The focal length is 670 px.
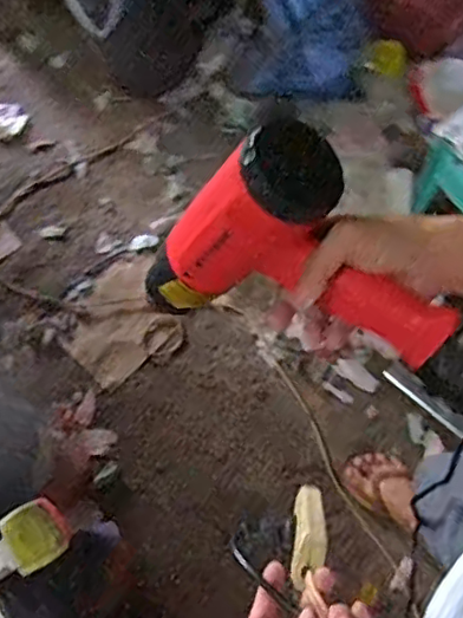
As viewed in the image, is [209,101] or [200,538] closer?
[200,538]

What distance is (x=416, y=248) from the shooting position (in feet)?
1.527

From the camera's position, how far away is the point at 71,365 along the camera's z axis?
1.592 m

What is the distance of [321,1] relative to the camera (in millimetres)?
1535

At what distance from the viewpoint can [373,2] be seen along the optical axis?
149.8cm

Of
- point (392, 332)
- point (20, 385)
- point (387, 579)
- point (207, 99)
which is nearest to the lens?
point (392, 332)

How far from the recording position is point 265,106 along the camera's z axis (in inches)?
70.09

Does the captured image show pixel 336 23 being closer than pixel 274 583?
No

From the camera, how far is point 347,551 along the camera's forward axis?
143.0 cm

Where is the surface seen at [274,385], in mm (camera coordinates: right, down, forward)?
(98, 172, 1528)

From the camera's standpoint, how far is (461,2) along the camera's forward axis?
59.84 inches

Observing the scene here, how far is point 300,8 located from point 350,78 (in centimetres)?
22.5

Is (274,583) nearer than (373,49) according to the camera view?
Yes

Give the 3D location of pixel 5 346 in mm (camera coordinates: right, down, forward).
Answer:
(-520, 85, 1602)

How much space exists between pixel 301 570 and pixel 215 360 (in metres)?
1.044

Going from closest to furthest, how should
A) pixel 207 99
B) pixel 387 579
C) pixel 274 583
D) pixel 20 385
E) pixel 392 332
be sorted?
pixel 392 332 < pixel 274 583 < pixel 387 579 < pixel 20 385 < pixel 207 99

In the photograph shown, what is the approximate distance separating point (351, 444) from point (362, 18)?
0.992 meters

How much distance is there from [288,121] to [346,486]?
96.0cm

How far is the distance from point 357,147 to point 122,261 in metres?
0.699

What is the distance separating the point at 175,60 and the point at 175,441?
3.133 feet

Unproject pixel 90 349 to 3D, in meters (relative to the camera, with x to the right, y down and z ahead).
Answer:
(-0.329, 0.092, 1.612)

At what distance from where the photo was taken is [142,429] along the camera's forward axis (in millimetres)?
1538

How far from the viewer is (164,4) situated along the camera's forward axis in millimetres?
1615
